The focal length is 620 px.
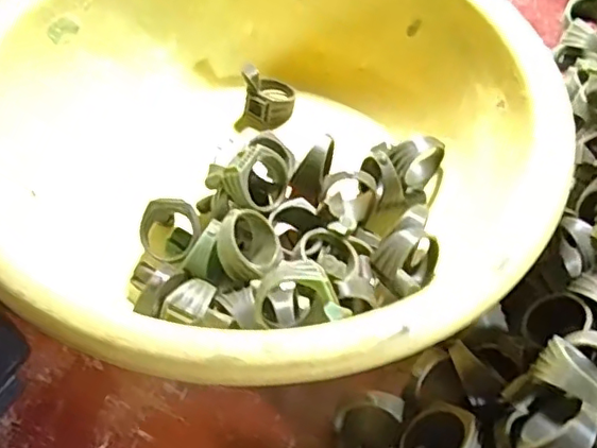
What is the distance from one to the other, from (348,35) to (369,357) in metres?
0.202

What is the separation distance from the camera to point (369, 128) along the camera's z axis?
0.336 m

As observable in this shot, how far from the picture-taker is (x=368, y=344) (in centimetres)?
17.1

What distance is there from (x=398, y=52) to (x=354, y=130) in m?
0.046

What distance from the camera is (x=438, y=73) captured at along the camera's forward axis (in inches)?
11.84

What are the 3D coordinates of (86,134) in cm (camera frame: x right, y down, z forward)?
(-10.6, -4.5, 31.1)

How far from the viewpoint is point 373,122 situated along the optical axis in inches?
13.27

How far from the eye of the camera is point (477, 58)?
274 mm

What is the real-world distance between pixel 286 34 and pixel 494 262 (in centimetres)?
19.6

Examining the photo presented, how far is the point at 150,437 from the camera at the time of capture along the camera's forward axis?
230mm

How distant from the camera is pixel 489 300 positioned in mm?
188

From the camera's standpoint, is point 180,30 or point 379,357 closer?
point 379,357

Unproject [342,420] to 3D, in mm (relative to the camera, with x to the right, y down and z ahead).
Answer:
(16, 71, 223)

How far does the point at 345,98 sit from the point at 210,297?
0.156 metres

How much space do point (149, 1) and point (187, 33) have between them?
2.6cm

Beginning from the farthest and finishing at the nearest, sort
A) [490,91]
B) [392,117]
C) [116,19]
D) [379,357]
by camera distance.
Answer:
[392,117]
[116,19]
[490,91]
[379,357]

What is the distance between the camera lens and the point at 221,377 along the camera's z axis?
0.168 metres

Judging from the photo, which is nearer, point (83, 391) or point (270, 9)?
point (83, 391)

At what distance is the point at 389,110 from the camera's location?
33.3 cm

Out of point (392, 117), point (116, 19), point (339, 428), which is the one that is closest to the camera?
point (339, 428)

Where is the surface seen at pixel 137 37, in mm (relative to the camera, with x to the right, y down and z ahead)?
(-80, -93, 310)

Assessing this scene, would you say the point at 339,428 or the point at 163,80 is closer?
the point at 339,428
